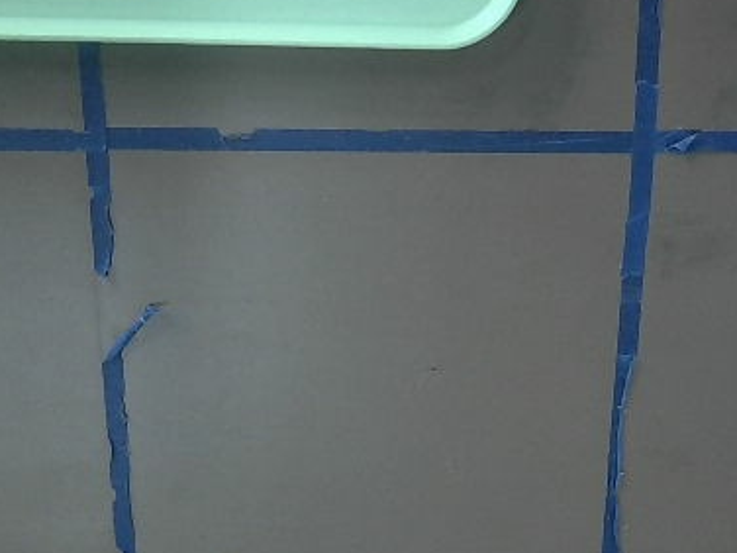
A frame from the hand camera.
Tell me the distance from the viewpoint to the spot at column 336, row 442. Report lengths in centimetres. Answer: About 44.6 centimetres from the camera.
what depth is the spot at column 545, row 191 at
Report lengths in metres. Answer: Roughly 0.408 metres.
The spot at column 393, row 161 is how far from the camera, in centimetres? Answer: 40.7 centimetres or so.
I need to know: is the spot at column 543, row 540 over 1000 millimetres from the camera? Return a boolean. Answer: false
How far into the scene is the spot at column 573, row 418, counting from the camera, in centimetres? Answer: I'd say 43.7 centimetres.
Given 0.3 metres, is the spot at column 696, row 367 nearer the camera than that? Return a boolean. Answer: false
